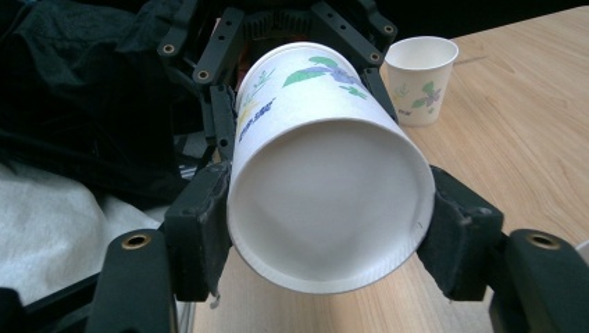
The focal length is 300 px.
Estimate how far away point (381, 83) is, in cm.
15.0
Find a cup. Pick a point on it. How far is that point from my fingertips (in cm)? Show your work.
Where the fingertips would meet: at (317, 183), depth: about 11.2 cm
Cup: at (329, 200), depth: about 9.4 cm
Ahead = object depth - fingertip depth = 9.4 - 11.2 = -1.8 cm
Right of the fingertips: about 0.2 cm
Down from the fingertips: about 0.4 cm
Straight-line distance = sqrt(ahead^2 + right^2 + down^2) = sqrt((-1.8)^2 + 0.2^2 + 0.4^2) = 1.9 cm
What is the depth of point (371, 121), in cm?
8.2
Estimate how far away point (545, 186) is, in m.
0.265
